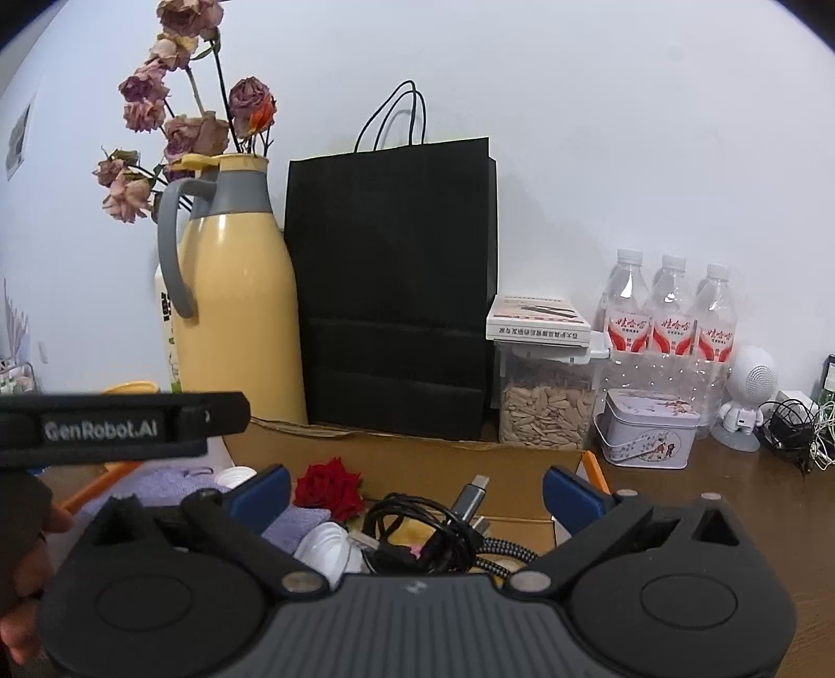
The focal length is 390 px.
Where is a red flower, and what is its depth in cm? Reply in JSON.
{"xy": [326, 486], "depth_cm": 28.7}
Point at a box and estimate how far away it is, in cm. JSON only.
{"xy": [645, 429], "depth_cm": 35.1}
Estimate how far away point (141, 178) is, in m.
0.37
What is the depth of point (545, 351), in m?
0.35
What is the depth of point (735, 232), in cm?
36.5
